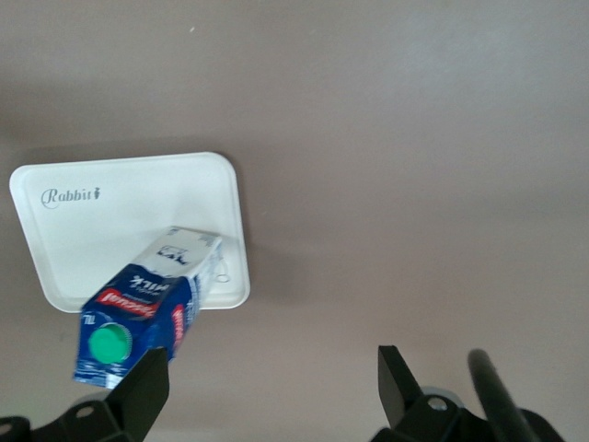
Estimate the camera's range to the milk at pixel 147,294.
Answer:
34.2 centimetres.
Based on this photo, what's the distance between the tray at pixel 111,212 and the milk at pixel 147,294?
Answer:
19.2 centimetres.
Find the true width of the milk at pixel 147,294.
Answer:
9.1 centimetres.
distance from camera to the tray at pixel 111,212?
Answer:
47.9 centimetres.
